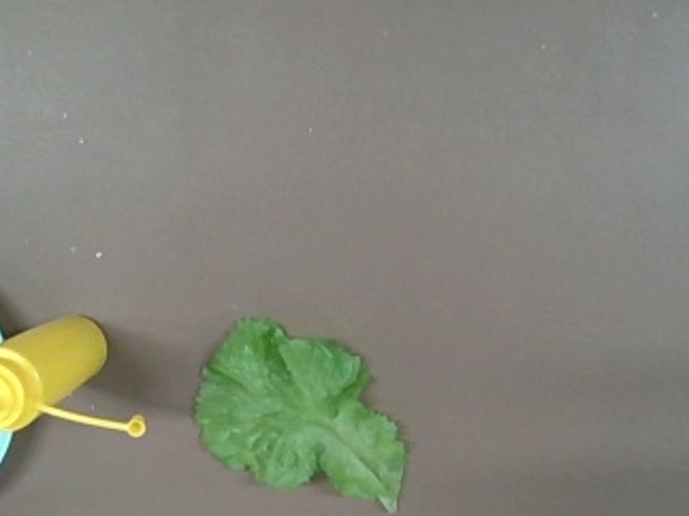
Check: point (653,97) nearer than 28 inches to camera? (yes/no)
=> yes
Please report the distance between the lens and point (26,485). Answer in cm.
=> 58.0
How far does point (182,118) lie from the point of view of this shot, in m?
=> 0.561
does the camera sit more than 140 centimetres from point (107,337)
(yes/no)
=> no
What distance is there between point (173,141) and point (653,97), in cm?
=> 31.7
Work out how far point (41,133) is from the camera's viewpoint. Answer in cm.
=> 56.0
